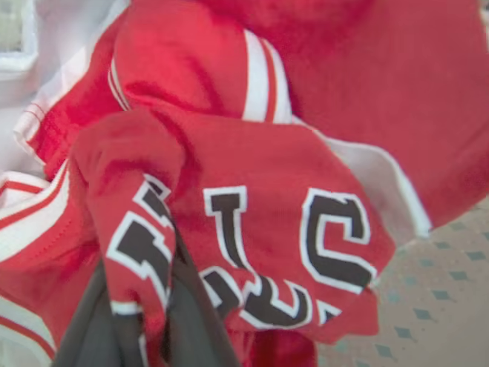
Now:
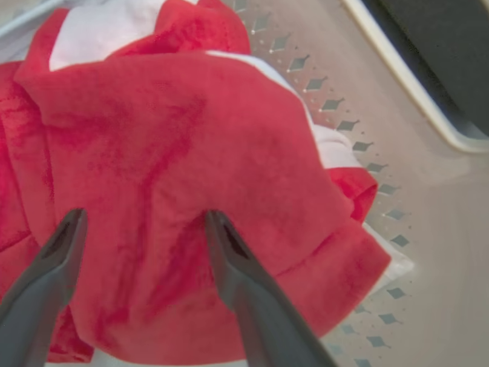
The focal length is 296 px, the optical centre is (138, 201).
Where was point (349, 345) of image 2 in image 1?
[460, 242]
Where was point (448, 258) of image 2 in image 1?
out of view
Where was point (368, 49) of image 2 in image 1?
out of view
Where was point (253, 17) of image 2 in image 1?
out of view
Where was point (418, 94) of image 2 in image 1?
out of view
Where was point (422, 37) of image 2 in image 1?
out of view
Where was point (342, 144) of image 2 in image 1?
out of view
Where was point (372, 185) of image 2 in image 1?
out of view
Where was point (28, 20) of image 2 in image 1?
out of view
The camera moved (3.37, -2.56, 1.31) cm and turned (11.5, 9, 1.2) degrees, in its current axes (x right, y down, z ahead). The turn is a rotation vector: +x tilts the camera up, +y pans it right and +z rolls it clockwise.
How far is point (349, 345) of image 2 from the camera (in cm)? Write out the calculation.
Same point in image 1: (460, 242)
Lens distortion: too large to triangulate
Depth by eye ≈ 14.8 cm
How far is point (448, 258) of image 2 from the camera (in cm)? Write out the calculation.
Same point in image 1: out of view, so can't triangulate
Depth by eye ≈ 12.6 cm
